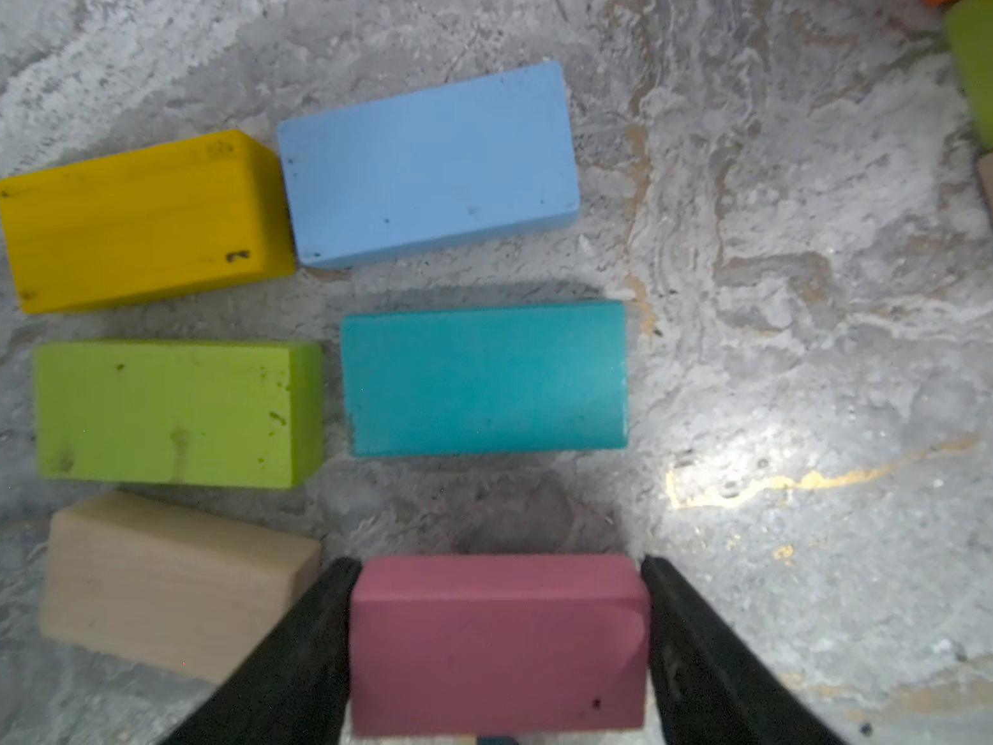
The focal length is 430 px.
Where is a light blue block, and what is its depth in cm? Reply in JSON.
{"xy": [446, 166], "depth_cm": 8.7}
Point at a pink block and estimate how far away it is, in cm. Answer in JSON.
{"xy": [506, 631], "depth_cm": 8.0}
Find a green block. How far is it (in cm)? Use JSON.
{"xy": [149, 411], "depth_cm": 9.6}
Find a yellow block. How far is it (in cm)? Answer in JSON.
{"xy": [161, 222], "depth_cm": 9.3}
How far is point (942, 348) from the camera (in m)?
0.096
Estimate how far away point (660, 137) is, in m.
0.097
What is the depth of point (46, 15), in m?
0.106
